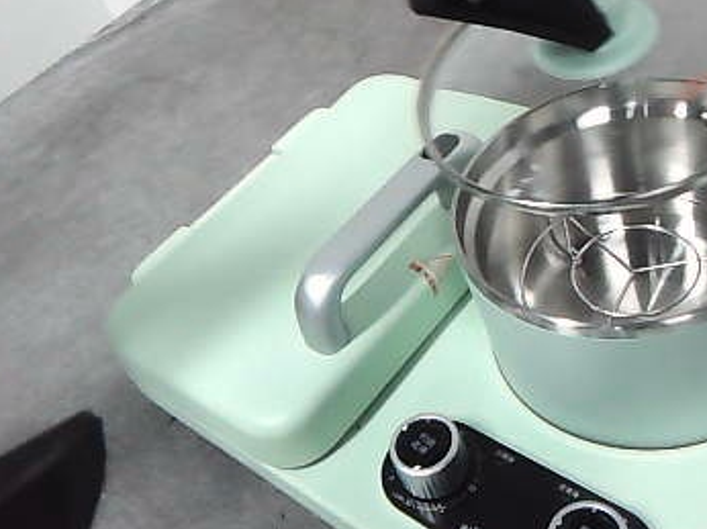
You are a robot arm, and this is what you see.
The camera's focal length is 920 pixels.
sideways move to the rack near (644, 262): right 9.6 centimeters
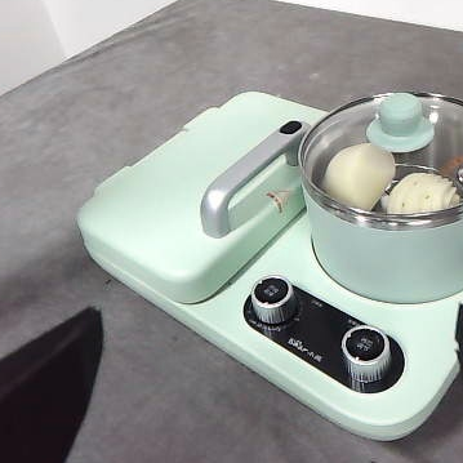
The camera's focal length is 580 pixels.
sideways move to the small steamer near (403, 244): right 8.6 centimeters
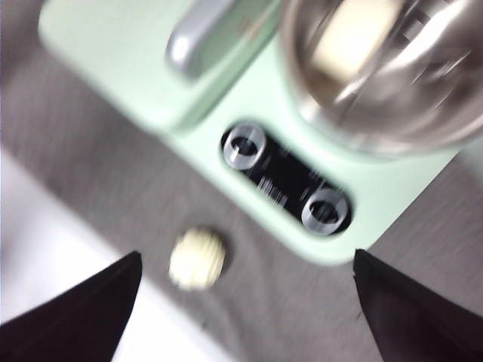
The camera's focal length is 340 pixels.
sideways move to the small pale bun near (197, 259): left 5.0 centimeters
